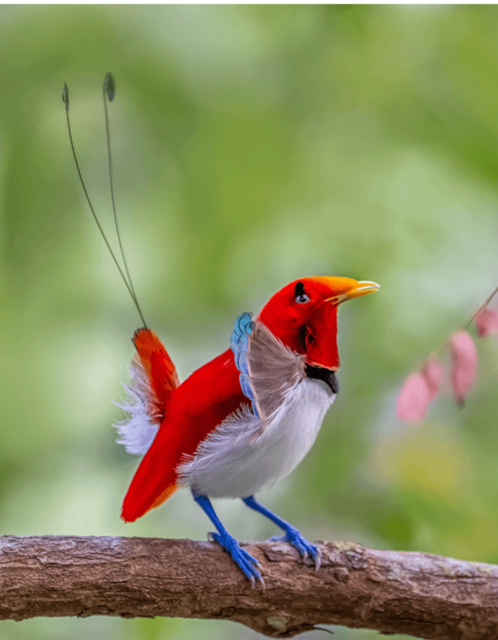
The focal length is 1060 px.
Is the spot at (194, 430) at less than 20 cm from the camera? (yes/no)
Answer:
no
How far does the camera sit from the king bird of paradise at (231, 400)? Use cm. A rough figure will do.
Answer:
45 cm
